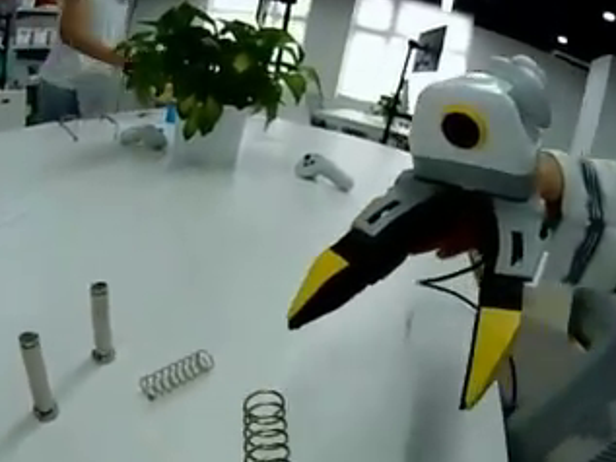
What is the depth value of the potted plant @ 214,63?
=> ~69.9 cm
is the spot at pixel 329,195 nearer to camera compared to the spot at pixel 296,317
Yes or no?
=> no
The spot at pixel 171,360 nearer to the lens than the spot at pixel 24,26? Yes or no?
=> yes
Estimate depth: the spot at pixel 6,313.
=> ~26.2 cm
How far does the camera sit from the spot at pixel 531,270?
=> ~19.1 cm
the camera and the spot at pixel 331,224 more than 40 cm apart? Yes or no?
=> yes
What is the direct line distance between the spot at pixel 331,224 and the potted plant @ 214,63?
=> ~37.0 cm
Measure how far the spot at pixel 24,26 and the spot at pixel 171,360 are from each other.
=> ~602.7 cm
